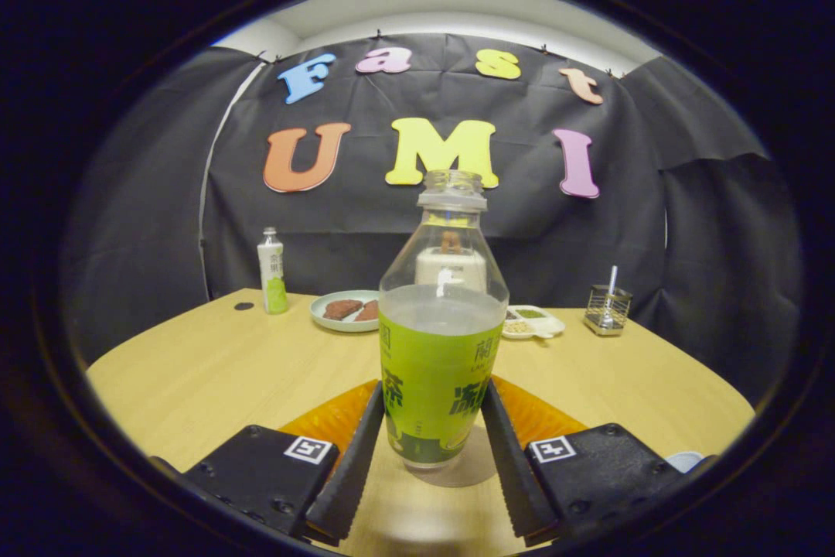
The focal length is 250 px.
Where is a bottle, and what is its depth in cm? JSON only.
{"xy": [444, 291], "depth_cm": 10.1}
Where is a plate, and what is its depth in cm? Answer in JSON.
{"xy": [348, 326], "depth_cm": 41.9}
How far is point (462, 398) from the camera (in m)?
0.111
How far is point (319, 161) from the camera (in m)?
0.628
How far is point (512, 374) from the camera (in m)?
0.325
